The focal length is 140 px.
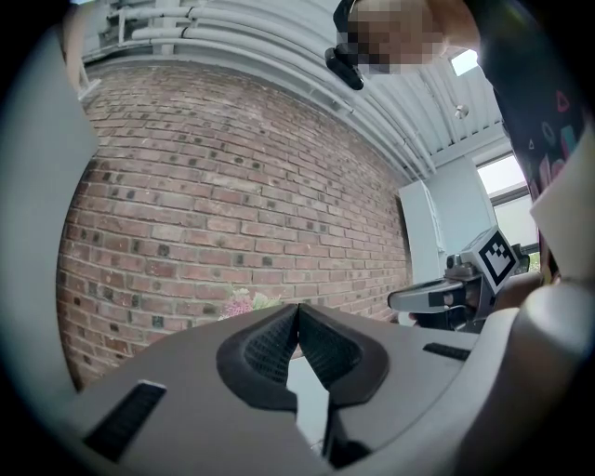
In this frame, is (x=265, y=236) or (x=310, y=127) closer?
(x=265, y=236)

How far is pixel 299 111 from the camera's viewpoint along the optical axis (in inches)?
35.19

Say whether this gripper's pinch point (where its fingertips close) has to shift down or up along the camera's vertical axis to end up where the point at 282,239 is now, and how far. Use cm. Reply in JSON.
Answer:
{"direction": "up", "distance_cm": 3.8}

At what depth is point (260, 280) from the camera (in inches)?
20.43

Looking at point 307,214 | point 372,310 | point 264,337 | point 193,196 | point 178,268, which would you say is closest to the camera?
point 264,337

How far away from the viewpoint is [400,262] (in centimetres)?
113.8

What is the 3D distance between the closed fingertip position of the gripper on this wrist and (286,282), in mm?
484

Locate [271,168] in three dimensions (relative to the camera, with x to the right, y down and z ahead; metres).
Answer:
(-0.126, -0.331, 0.648)

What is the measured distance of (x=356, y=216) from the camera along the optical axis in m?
0.906

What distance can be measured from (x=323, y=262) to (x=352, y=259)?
0.233m

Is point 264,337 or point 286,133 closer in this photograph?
point 264,337

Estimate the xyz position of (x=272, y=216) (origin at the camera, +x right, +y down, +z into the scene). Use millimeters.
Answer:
(-103, -86, 600)

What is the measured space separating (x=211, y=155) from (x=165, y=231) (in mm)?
368

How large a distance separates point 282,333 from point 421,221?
1604mm

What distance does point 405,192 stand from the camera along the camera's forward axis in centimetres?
126.3

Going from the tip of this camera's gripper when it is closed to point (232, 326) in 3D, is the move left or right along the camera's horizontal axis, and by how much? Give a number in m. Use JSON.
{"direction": "left", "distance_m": 0.042}

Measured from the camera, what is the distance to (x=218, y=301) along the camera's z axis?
43.0 cm

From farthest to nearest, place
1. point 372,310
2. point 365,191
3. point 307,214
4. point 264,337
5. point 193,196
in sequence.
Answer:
point 365,191
point 372,310
point 307,214
point 193,196
point 264,337

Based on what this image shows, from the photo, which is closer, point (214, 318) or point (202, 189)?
point (214, 318)

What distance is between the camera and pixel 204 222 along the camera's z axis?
461 mm

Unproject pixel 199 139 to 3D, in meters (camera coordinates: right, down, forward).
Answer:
(-0.445, -0.440, 0.494)

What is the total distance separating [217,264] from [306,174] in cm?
63.9

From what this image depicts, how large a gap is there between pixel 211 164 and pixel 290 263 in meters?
0.549

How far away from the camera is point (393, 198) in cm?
135.6

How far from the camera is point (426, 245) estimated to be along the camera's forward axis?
103.9cm

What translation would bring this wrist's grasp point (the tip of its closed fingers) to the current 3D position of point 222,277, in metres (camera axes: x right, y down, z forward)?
(-0.270, 0.095, 0.345)

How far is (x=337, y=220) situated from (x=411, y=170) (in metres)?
2.142
